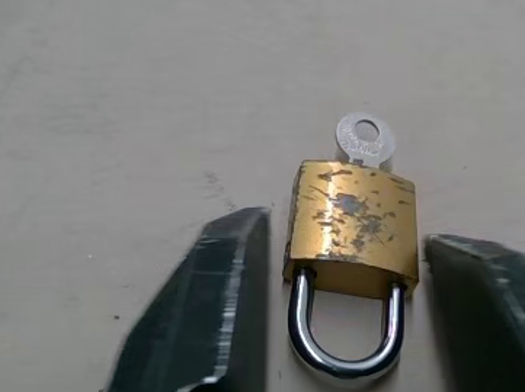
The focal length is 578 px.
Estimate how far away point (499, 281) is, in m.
0.083
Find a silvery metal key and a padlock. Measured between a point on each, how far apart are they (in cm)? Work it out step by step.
Silvery metal key: pixel (365, 140), depth ≈ 12.7 cm
Padlock: pixel (349, 227), depth ≈ 10.7 cm
Difference in the image plane ≈ 1.9 cm
Depth difference = 12.7 − 10.7 = 2.0 cm
Straight-line distance = √(difference in the image plane² + depth difference²) = √(1.9² + 2.0²) = 2.8 cm
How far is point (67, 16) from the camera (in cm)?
13.7
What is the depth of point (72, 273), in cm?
9.8
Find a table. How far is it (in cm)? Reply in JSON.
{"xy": [70, 86], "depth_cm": 12.4}
